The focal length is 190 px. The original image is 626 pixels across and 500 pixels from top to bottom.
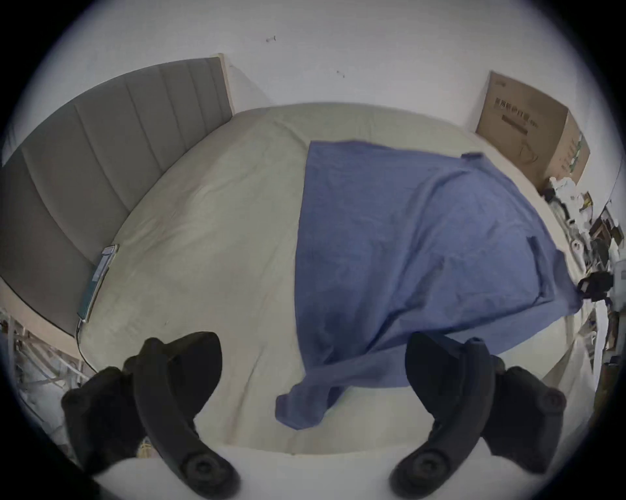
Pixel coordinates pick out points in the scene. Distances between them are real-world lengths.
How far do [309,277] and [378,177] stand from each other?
219mm

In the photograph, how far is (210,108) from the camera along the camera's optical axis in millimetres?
553

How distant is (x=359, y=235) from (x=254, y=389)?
202 mm

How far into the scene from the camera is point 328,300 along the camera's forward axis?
0.18 m

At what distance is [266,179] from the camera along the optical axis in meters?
0.30

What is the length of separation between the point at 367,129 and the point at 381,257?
1.500 feet

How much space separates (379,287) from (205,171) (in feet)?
1.37

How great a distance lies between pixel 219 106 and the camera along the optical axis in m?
0.61

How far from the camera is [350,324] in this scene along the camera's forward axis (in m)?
0.16

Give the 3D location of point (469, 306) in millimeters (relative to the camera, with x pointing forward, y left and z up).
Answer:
(154, -176, -63)

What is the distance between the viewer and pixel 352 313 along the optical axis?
16.6cm

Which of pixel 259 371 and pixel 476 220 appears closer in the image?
pixel 259 371

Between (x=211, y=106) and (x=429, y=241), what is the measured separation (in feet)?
2.99

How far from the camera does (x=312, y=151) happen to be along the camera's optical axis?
35.7 cm

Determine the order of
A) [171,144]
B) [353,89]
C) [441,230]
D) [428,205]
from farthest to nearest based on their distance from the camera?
[353,89] → [171,144] → [428,205] → [441,230]

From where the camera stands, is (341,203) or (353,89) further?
(353,89)

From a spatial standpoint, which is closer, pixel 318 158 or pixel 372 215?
pixel 372 215

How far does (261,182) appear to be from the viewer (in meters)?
0.30

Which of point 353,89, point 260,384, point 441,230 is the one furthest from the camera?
point 353,89

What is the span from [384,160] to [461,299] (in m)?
0.30

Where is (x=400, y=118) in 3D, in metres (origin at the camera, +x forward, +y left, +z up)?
(0.597, -0.368, 0.562)

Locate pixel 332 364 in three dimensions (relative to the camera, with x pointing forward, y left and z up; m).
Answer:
(0.139, -0.016, -0.097)

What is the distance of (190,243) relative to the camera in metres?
0.23
